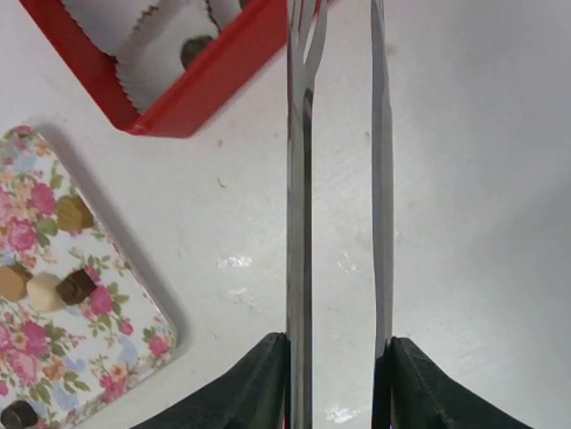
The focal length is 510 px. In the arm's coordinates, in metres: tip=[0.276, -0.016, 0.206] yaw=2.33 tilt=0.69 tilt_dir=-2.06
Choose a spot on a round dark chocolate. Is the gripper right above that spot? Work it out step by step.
Round dark chocolate: pixel (18, 417)
Spot straight below the gripper: (417, 240)
Offset right in the image ≈ -0.342 m
Offset up in the image ≈ -0.167 m
Image right, in the arm's axes = (cos(yaw), sin(yaw)) = (cos(2.33), sin(2.33)) = (-0.688, 0.725)
Image up, in the arm's axes = (-sin(yaw), cos(yaw)) = (-0.725, -0.688)
Move = offset right × image right + offset up × image up = -0.342 × (-0.688, 0.725) + (-0.167) × (-0.725, -0.688) = (0.356, -0.133) m
New position = tip + move = (0.276, -0.016) + (0.356, -0.133) = (0.632, -0.149) m
Length of the move = √(0.356² + (-0.133)²) = 0.380 m
Lined up (within 0.02 m)? 0.380 ≥ 0.02, so no
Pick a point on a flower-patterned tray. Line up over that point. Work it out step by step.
Flower-patterned tray: pixel (63, 359)
Spot straight below the gripper: (417, 240)
Offset right in the image ≈ -0.299 m
Offset up in the image ≈ -0.113 m
Image right, in the arm's axes = (cos(yaw), sin(yaw)) = (cos(2.33), sin(2.33)) = (-0.688, 0.725)
Image up, in the arm's axes = (-sin(yaw), cos(yaw)) = (-0.725, -0.688)
Move = offset right × image right + offset up × image up = -0.299 × (-0.688, 0.725) + (-0.113) × (-0.725, -0.688) = (0.288, -0.139) m
New position = tip + move = (0.276, -0.016) + (0.288, -0.139) = (0.564, -0.155) m
Length of the move = √(0.288² + (-0.139)²) = 0.320 m
Lined up before the move (within 0.02 m)? 0.320 ≥ 0.02, so no
